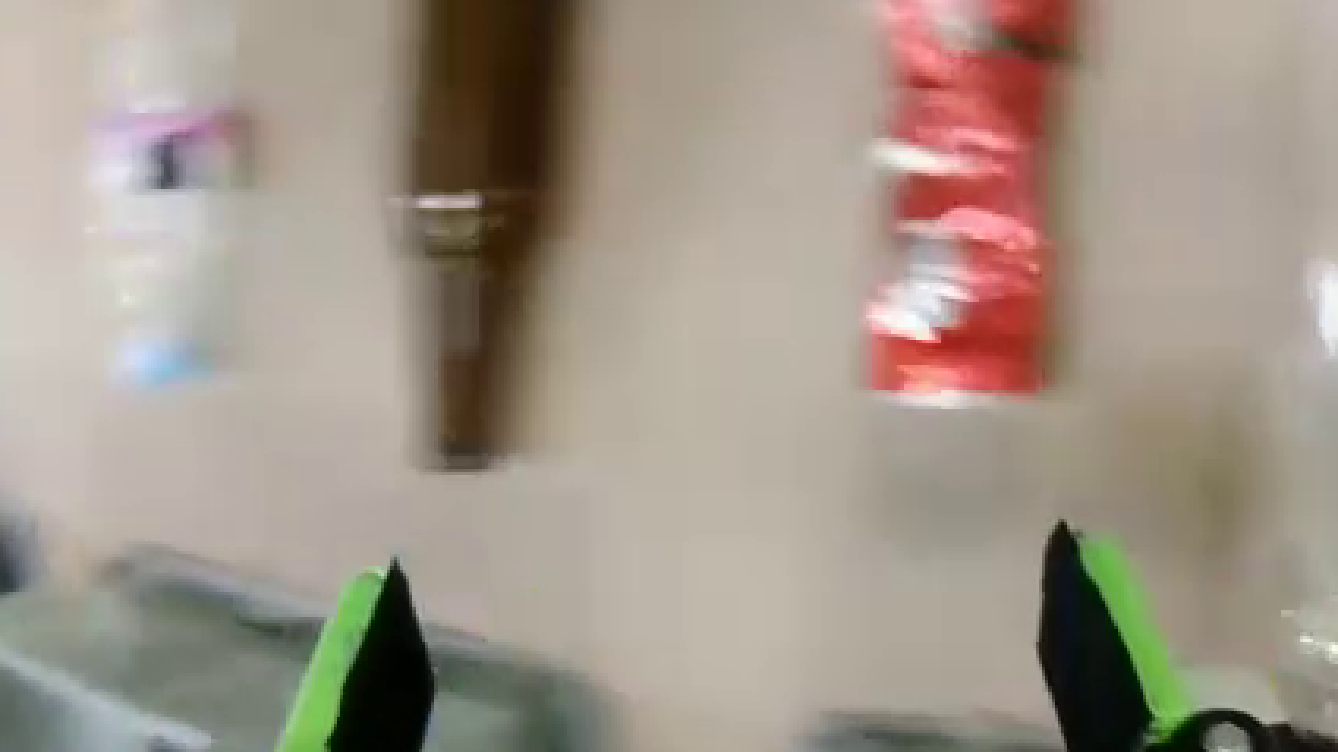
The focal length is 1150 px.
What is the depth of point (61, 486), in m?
0.536
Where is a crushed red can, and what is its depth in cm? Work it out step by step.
Pixel: (974, 4)
Endpoints: (884, 164), (1051, 169)
Apparent span = sqrt((1051 - 884)^2 + (169 - 164)^2) = 167 px
Physical span: about 4.7 cm
Depth = focal length * physical span / apparent span = 1150 * 4.7 / 167 = 32.4 cm
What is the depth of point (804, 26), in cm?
36.7
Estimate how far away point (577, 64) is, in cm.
40.3
